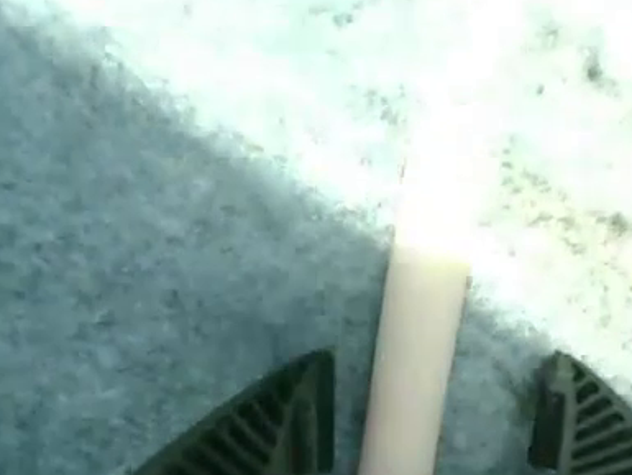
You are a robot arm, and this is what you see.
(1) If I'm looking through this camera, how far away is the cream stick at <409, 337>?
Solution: roughly 4.6 in
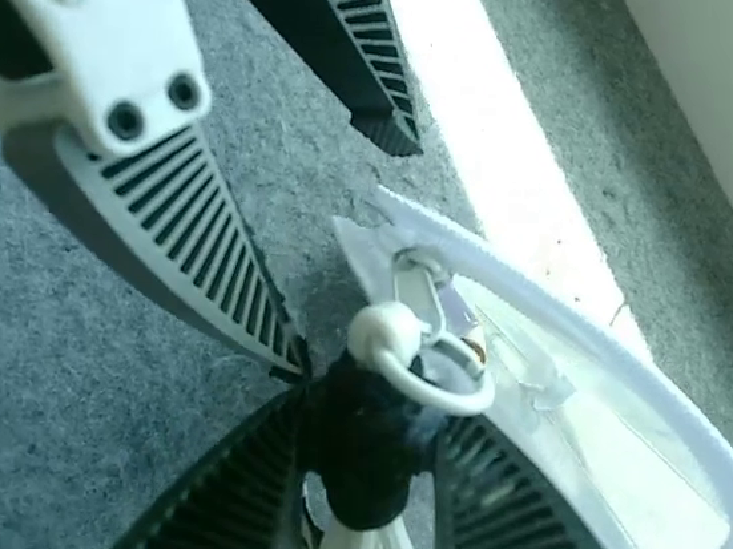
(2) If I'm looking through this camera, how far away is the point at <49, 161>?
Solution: roughly 3.3 in
